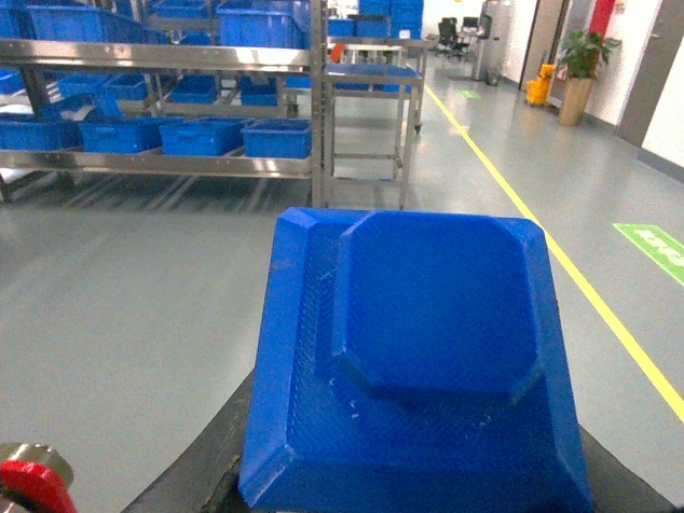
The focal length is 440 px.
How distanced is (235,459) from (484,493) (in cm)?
3.6

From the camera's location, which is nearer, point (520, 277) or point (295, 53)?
point (520, 277)

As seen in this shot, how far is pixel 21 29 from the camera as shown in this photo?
7.175ft

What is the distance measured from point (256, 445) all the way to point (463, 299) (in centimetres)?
3.6

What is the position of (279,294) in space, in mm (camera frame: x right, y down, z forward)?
(-9, 6, 65)

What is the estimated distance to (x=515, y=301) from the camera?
6.2 centimetres

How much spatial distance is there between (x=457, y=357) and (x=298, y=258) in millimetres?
27

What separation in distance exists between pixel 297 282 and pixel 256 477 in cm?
2.8

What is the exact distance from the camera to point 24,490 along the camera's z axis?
1.131 feet

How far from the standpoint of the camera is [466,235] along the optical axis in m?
0.067

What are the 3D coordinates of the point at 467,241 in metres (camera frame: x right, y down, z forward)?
(0.019, -0.002, 0.066)

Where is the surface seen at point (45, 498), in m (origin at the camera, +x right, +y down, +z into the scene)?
(-0.235, 0.193, 0.346)

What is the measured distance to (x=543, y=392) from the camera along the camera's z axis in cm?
6.3

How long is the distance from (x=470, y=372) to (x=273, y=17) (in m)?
2.339

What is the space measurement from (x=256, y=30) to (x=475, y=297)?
234.4 centimetres

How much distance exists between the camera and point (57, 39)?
2.144 m

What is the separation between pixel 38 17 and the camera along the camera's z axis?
2105 mm

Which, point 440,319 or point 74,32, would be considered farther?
point 74,32

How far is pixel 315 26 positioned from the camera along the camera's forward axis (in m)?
2.175

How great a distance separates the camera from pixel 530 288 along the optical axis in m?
0.063
